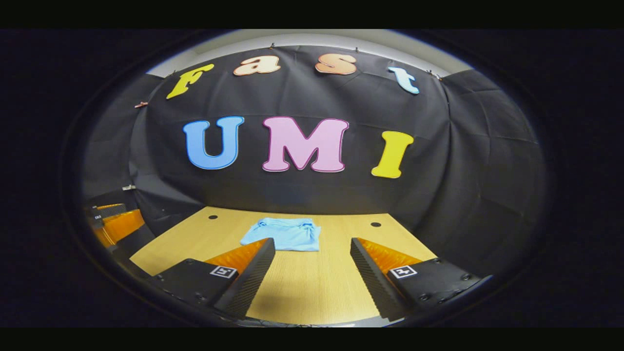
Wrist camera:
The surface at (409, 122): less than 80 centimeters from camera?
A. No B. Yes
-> B
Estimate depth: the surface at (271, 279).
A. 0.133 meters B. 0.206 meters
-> B
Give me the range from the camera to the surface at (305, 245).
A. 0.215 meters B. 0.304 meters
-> B
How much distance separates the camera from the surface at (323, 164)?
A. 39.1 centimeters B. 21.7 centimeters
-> A
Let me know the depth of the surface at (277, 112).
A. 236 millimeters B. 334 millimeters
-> B
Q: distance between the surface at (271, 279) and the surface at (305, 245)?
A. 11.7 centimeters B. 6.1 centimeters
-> A
